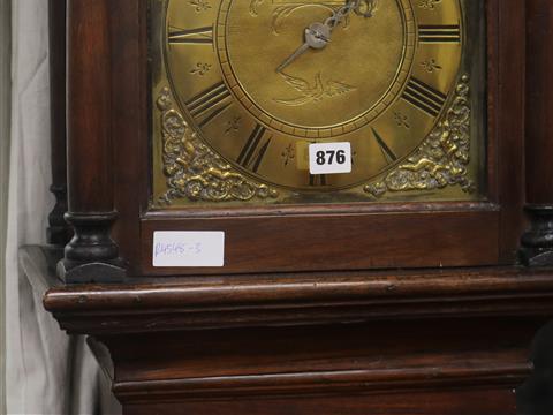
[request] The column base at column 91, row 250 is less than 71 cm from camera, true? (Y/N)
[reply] N
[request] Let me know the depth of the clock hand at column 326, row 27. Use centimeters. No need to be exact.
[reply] 140 cm
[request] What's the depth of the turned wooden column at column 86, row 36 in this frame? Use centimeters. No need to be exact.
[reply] 135 cm
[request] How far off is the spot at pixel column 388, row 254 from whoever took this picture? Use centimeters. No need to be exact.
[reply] 140 cm
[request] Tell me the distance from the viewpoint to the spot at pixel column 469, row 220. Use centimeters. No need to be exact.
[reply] 141 cm
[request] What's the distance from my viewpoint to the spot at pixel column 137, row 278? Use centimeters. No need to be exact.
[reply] 136 cm
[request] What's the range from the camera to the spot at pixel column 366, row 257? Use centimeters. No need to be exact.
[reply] 139 cm
